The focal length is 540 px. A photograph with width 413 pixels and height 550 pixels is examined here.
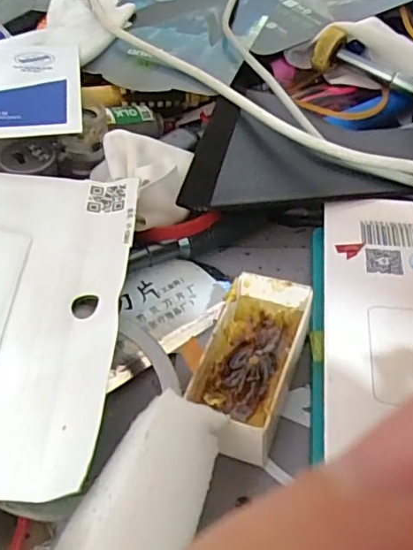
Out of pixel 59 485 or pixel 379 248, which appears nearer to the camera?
pixel 59 485

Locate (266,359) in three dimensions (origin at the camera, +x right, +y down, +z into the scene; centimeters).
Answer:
(1.6, 2.2, 14.4)

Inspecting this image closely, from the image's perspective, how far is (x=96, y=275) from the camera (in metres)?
0.148

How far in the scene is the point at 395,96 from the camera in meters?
0.230

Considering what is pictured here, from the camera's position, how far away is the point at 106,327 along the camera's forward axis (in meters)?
0.135

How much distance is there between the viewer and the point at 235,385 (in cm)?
13.9

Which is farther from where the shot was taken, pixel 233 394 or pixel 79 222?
pixel 79 222

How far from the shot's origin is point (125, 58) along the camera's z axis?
0.239 m

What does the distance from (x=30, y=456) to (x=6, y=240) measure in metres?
0.064

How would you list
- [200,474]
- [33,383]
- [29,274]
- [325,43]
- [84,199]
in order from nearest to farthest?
1. [200,474]
2. [33,383]
3. [29,274]
4. [84,199]
5. [325,43]

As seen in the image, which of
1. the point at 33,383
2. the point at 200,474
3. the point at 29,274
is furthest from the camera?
the point at 29,274

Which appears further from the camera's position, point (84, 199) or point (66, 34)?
point (66, 34)

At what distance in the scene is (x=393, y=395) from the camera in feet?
0.440

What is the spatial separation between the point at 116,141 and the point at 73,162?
2.0 cm

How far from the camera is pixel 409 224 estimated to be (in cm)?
17.6

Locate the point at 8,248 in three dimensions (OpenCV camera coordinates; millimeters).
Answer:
(-56, -8, 150)

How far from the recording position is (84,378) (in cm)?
12.6

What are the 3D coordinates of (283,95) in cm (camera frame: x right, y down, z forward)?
(2.9, -6.9, 20.7)

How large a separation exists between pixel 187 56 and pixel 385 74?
8.4cm

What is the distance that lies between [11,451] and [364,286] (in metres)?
0.104

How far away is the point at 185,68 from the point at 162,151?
59mm

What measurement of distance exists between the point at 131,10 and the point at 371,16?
112mm

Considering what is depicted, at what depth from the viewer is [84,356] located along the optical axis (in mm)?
130
